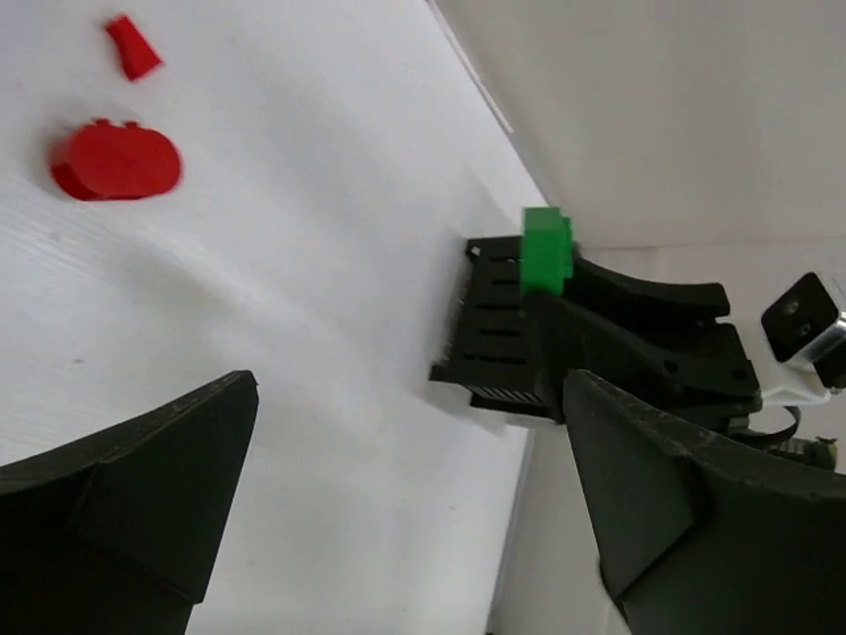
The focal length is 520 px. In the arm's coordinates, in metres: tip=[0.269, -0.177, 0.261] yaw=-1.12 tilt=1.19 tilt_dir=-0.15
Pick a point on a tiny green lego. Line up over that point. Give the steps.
Tiny green lego: pixel (547, 230)
Where the gripper would land: (61, 351)
Gap right in the image ≈ 0.123 m
Gap up in the image ≈ 0.059 m
Image right, in the arm's axes = (cos(yaw), sin(yaw)) = (cos(-1.12), sin(-1.12)) = (0.436, -0.900)
Image up, in the arm's axes = (-sin(yaw), cos(yaw)) = (0.900, 0.436)
Move = gap right × image right + gap up × image up = 0.123 × (0.436, -0.900) + 0.059 × (0.900, 0.436) = (0.107, -0.085) m
Goal = tip + move = (0.269, -0.177) + (0.107, -0.085) = (0.376, -0.262) m
Distance to move = √(0.107² + (-0.085)²) = 0.137 m
Lined up before moving (within 0.02 m)? 0.137 ≥ 0.02, so no
